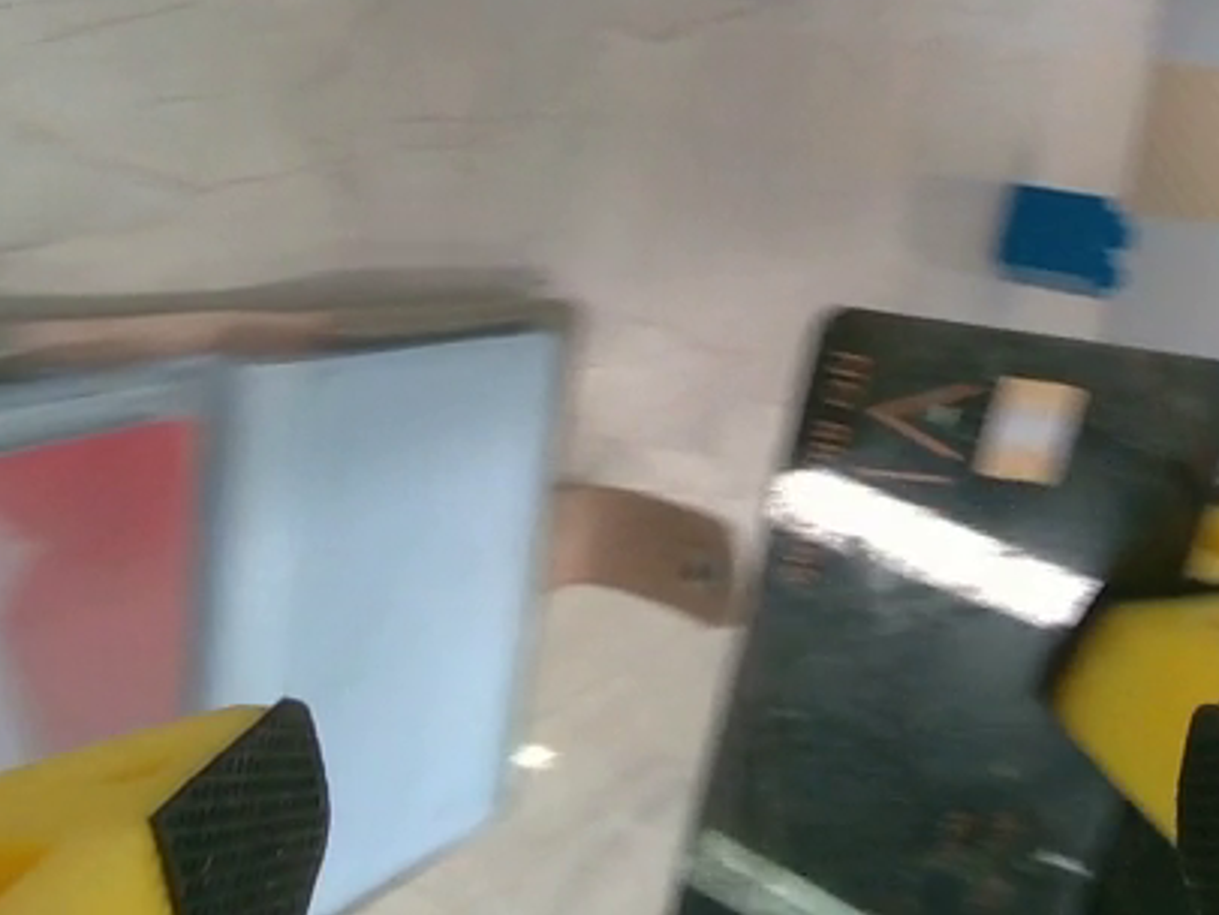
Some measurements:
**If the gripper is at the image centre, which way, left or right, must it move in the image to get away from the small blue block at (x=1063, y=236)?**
left

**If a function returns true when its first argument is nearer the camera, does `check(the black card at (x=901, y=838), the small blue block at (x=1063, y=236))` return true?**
yes

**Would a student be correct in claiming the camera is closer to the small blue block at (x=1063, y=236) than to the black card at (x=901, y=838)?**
no

